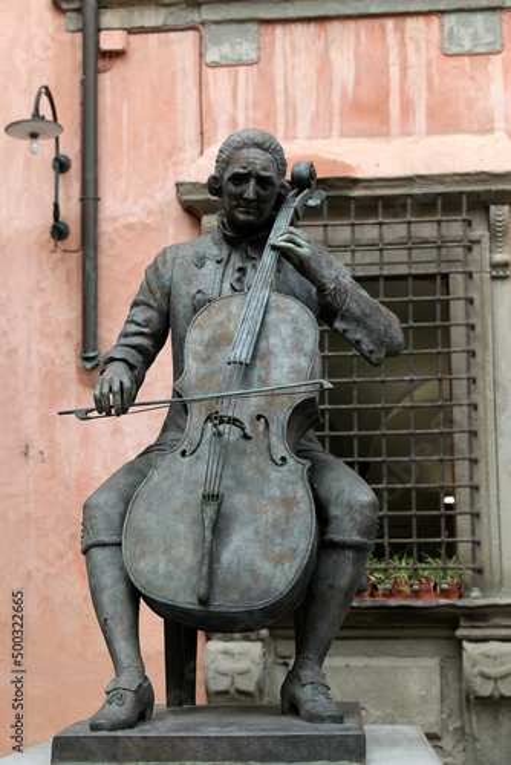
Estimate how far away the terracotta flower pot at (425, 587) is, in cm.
1176.9
